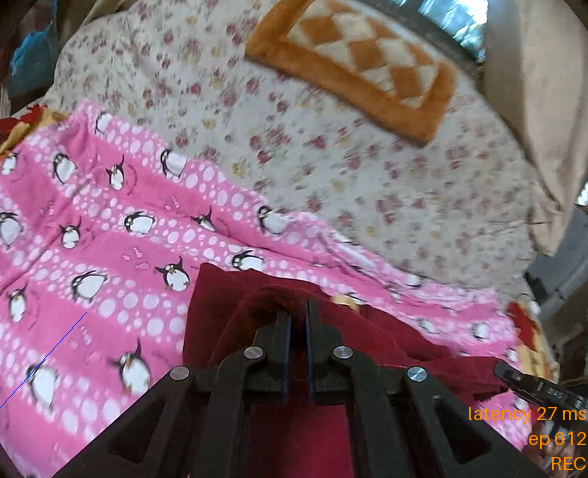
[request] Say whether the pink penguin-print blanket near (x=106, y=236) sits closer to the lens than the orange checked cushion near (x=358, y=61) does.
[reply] Yes.
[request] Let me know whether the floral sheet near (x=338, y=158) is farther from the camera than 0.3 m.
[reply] Yes.
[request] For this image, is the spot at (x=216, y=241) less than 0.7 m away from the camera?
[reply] Yes.
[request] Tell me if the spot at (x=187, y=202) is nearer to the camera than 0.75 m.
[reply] Yes.
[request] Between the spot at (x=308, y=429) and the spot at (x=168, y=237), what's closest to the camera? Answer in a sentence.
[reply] Weighing the spot at (x=308, y=429) against the spot at (x=168, y=237) for camera distance, the nearer is the spot at (x=308, y=429).
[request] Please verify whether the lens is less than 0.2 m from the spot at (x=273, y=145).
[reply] No.
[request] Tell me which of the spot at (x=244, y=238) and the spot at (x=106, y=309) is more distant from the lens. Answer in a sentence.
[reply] In this photo, of the spot at (x=244, y=238) and the spot at (x=106, y=309), the more distant one is the spot at (x=244, y=238).
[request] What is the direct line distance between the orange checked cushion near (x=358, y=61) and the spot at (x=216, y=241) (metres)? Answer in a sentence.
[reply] The real-world distance between the orange checked cushion near (x=358, y=61) and the spot at (x=216, y=241) is approximately 0.404 m.
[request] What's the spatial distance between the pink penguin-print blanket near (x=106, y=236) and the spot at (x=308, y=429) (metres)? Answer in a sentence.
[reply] Measured point to point, the pink penguin-print blanket near (x=106, y=236) and the spot at (x=308, y=429) are 0.352 m apart.
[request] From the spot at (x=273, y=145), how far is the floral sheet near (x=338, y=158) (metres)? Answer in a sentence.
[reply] A straight line from the spot at (x=273, y=145) to the floral sheet near (x=338, y=158) would be 0.121 m long.
